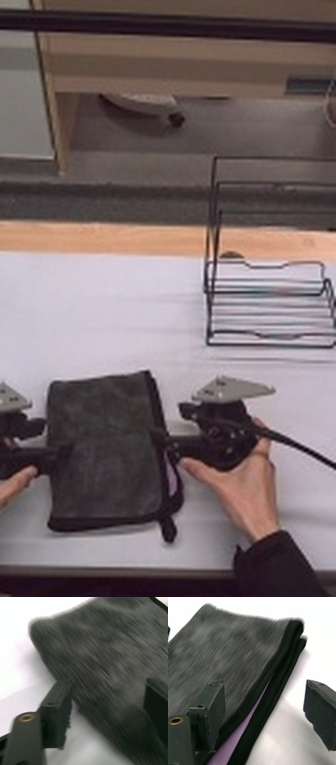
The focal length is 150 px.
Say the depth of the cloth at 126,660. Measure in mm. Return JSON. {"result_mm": 120}
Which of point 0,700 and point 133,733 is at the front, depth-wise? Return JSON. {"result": "point 133,733"}
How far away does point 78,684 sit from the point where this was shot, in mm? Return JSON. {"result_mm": 104}
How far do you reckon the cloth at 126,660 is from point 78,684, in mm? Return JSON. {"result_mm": 45}
